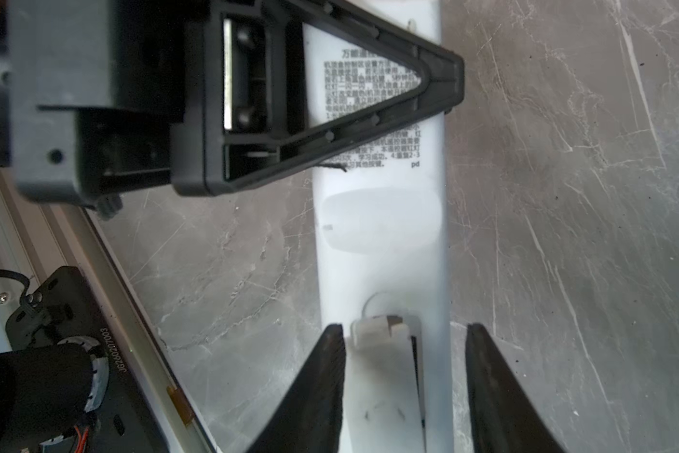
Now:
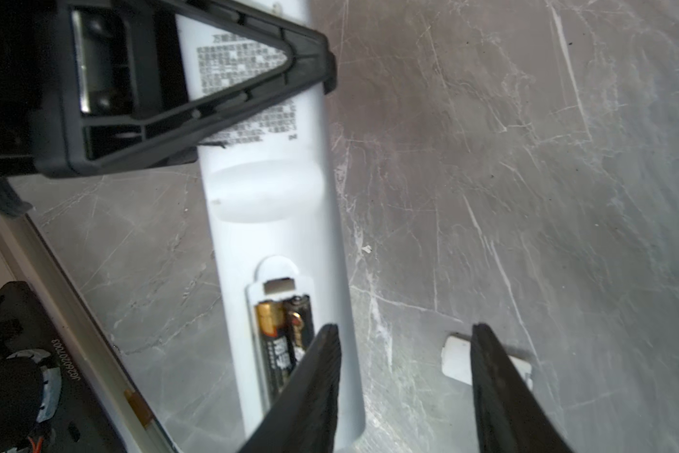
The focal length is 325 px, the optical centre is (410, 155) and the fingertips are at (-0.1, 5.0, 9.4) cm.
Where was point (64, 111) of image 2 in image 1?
[206, 126]
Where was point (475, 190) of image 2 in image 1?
[538, 211]
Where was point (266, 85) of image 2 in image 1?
[398, 108]
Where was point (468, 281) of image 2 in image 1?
[529, 306]
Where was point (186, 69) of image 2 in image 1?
[309, 83]
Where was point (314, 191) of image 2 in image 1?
[431, 225]
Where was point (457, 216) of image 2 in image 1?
[518, 237]
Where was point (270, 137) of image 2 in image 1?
[392, 162]
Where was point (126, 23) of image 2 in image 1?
[267, 34]
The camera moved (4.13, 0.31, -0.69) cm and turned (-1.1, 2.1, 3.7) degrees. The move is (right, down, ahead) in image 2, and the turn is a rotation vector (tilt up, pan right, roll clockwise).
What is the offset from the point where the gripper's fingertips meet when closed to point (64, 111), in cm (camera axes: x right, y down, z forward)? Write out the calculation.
Match in image 1: (206, 126)
Lens distortion: small
Corrected for the turn = (206, 126) rotated by (1.1, -2.1, -3.7) degrees = (187, 133)
Parallax in x = 187 - 64 = 123 px
Pixels from centre = 187 - 410 = -223 px
Depth = (focal length · move right - pixels from centre · move ahead) / parallax = (325 · 4.13 - (-223) · (-0.69)) / 123 = (1342.25 - 153.87) / 123 = 1188.38 / 123 = 9.7 cm
Right of the camera = (x - centre x) · depth / focal length = (64 - 410) · 9.7 / 325 = -10.3 cm
Down from the camera = (y - centre y) · depth / focal length = (111 - 155) · 9.7 / 325 = -1.3 cm
Offset = (right, down, depth) - fingertips = (-10.3, -1.3, 9.7) - (-0.1, 5.0, 9.4) = (-10.2, -6.3, 0.3) cm
Between the fingers? no
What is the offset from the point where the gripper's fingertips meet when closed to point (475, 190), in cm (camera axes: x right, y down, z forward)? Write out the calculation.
Match in image 1: (538, 211)
Lens distortion: small
Corrected for the turn = (538, 211) rotated by (1.1, -2.1, -3.7) degrees = (527, 196)
Parallax in x = 527 - 475 = 52 px
Pixels from centre = 527 - 410 = 117 px
Depth = (focal length · move right - pixels from centre · move ahead) / parallax = (325 · 4.13 - 117 · (-0.69)) / 52 = (1342.25 - (-80.73)) / 52 = 1422.98 / 52 = 27.4 cm
Right of the camera ≈ 5.4 cm
Down from the camera ≈ 2.8 cm
Offset = (right, down, depth) - fingertips = (5.4, 2.8, 27.4) - (-0.1, 5.0, 9.4) = (5.5, -2.2, 18.0) cm
Between the fingers? no
